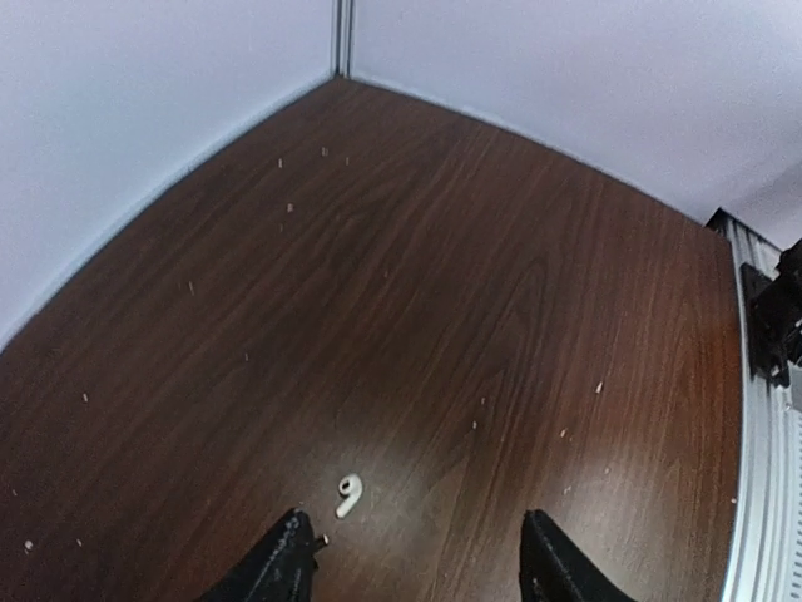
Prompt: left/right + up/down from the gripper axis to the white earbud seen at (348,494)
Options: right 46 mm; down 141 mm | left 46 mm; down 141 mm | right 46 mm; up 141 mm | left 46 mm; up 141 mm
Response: left 46 mm; down 141 mm

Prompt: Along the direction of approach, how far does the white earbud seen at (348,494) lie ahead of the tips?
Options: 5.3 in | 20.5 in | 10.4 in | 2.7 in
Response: 5.3 in

